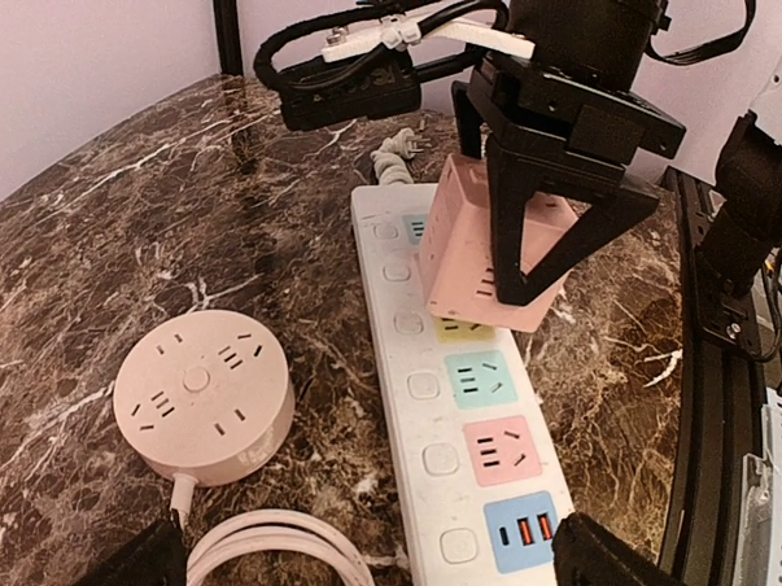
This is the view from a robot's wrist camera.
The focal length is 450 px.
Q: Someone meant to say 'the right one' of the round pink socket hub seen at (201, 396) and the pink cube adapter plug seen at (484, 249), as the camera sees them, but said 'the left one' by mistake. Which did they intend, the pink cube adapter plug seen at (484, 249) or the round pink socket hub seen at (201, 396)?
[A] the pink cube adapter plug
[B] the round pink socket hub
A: [A] the pink cube adapter plug
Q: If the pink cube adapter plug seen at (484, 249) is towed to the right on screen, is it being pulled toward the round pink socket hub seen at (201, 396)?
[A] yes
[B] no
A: [B] no
